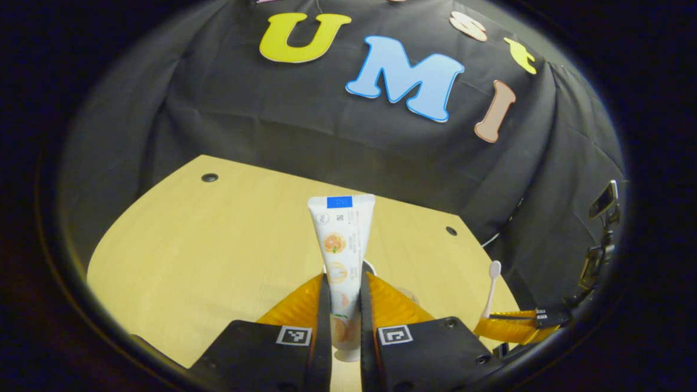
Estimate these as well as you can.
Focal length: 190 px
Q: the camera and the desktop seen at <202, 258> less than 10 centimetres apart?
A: No
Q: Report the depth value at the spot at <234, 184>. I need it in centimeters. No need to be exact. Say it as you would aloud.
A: Fifty-two centimetres
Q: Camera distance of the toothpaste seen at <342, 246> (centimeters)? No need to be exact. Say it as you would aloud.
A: Ten centimetres
